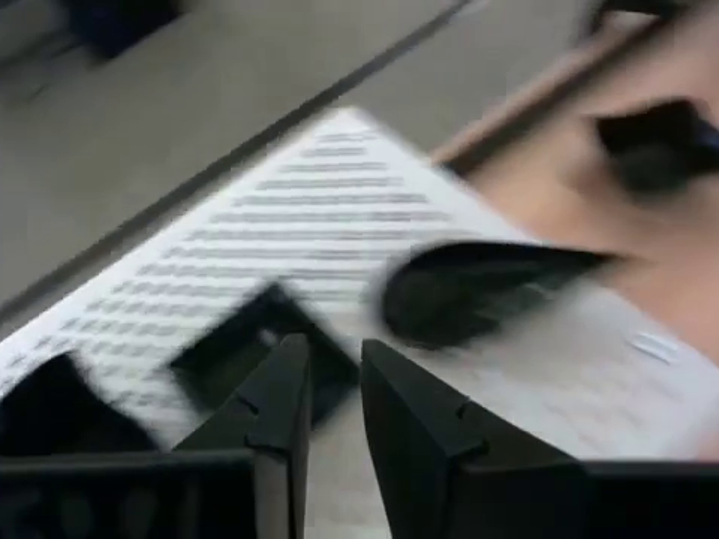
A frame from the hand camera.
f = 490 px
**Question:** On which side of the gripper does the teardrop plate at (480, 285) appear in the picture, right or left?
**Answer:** Right.

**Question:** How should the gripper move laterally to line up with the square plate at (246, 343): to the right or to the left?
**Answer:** Left.

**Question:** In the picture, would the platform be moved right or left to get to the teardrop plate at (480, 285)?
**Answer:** Right.

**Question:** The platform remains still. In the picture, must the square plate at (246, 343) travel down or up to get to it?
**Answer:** Up.

